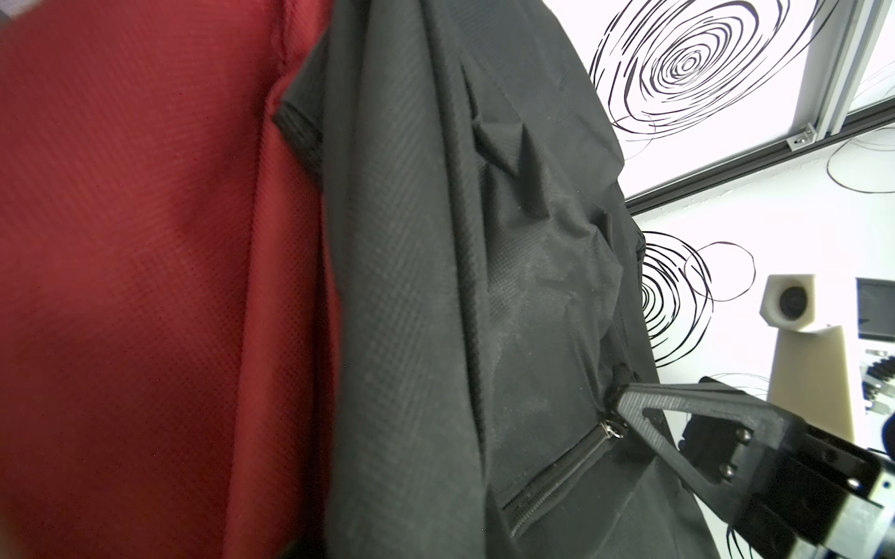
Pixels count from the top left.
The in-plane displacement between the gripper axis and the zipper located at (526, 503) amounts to 0.035 meters right and 0.053 meters down.
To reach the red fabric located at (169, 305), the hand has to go left.
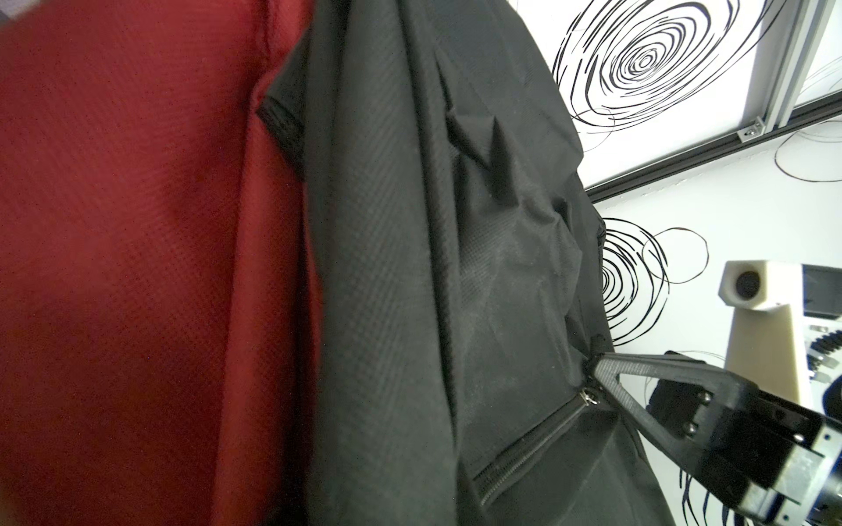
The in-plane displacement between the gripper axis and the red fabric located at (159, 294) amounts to 0.056 meters left and 0.054 meters up.
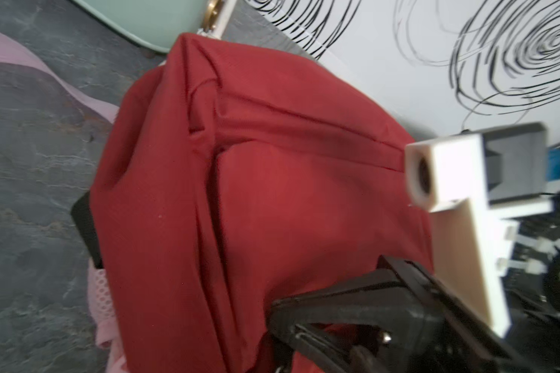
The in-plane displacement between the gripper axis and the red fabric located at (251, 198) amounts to 0.008 meters left and 0.025 meters up.
